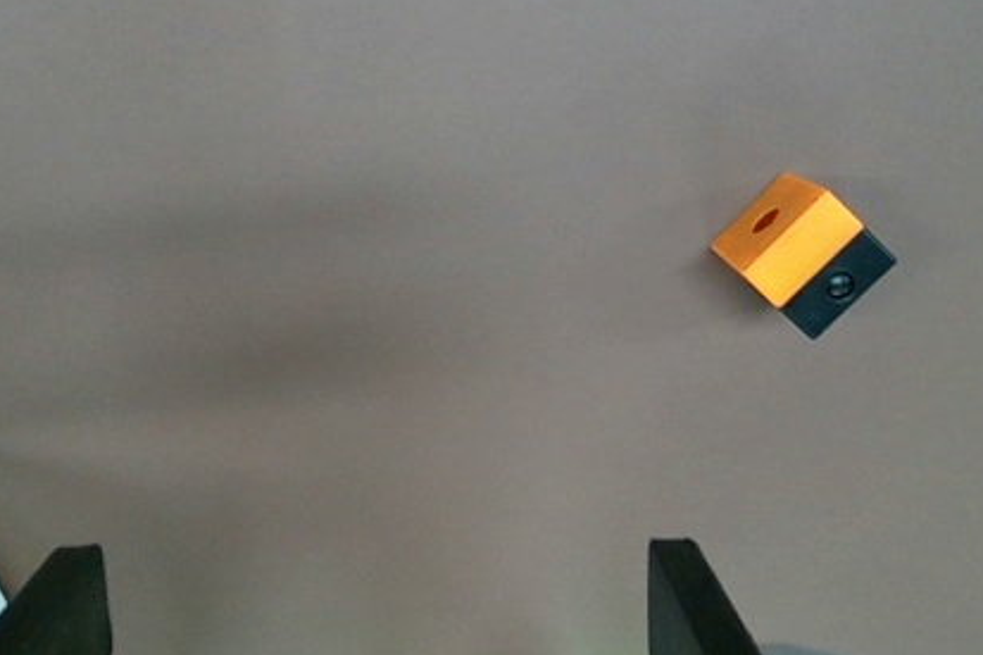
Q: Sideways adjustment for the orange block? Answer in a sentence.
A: To line the gripper up with the orange block, it needs to move 228 mm to the right.
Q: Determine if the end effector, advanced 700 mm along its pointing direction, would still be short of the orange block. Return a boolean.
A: False
